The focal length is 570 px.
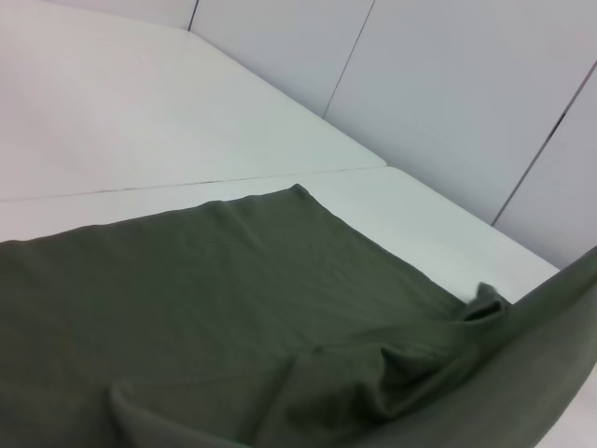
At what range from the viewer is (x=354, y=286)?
0.56m

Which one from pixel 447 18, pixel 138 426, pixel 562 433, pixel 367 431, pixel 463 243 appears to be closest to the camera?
pixel 138 426

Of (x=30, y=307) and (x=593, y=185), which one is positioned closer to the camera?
(x=30, y=307)

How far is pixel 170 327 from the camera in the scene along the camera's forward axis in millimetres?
407

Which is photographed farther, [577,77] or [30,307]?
[577,77]

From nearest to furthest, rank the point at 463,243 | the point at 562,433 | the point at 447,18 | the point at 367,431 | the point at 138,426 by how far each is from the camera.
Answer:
the point at 138,426
the point at 367,431
the point at 562,433
the point at 463,243
the point at 447,18

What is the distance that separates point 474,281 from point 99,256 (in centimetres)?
46.3

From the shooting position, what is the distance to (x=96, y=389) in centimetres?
33.4

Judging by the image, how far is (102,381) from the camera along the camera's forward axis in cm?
34.0

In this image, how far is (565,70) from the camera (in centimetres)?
87.7

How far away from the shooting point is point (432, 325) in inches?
21.41

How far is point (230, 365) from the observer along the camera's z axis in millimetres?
398

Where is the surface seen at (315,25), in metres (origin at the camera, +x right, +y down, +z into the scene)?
(0.045, -0.390, 1.099)

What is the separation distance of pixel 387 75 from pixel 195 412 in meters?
0.83

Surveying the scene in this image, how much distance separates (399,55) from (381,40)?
4.7 cm

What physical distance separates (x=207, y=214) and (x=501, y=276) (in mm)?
415

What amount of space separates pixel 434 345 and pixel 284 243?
179 millimetres

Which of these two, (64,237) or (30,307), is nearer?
(30,307)

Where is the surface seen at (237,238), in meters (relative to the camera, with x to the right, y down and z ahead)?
(-0.054, 0.010, 0.558)

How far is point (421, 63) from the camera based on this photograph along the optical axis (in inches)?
39.38

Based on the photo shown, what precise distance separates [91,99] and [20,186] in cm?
26.5

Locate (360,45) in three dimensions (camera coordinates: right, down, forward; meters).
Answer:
(0.126, -0.339, 1.058)

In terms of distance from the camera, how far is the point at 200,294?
45.7cm
